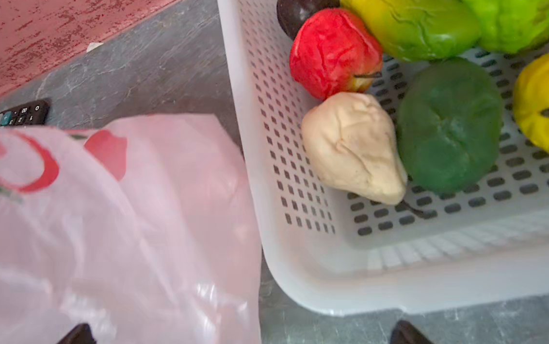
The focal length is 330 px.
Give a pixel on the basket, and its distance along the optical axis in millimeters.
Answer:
(240,75), 230 millimeters

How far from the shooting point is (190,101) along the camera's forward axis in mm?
379

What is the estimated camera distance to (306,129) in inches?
9.67

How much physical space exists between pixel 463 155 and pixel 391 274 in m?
0.093

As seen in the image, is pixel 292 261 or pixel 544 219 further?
pixel 544 219

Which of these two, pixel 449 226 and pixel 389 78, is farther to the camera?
pixel 389 78

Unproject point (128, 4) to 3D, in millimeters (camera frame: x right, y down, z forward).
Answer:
(-218, -234, 455)

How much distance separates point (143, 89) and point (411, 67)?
314mm

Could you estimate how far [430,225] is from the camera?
0.259 metres

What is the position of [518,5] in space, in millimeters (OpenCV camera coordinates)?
(154, -100, 224)

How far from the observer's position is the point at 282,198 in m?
0.211

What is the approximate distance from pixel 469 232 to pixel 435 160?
0.187 ft

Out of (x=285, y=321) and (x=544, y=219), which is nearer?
(x=544, y=219)

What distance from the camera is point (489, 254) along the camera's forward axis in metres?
0.163

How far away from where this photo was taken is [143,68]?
1.386 ft

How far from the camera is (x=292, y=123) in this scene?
0.272m

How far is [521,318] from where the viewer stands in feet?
0.771

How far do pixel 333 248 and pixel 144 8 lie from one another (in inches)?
16.59
